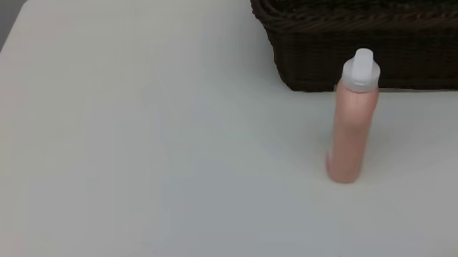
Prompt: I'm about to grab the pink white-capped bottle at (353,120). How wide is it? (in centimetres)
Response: My estimate is 3 centimetres.

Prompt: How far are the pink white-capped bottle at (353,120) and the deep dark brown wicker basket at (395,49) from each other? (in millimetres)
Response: About 121 millimetres.

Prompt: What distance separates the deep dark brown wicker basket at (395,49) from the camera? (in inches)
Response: 19 inches or so.

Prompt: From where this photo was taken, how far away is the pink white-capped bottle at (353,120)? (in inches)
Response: 16 inches.

